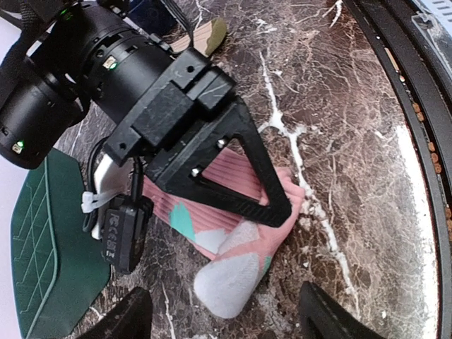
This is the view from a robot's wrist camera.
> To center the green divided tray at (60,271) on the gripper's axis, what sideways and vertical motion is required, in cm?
To line the gripper up with the green divided tray at (60,271) in its own frame, it should move 17.6 cm left and 9.7 cm down.
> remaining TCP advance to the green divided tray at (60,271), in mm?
I'd say 82 mm.
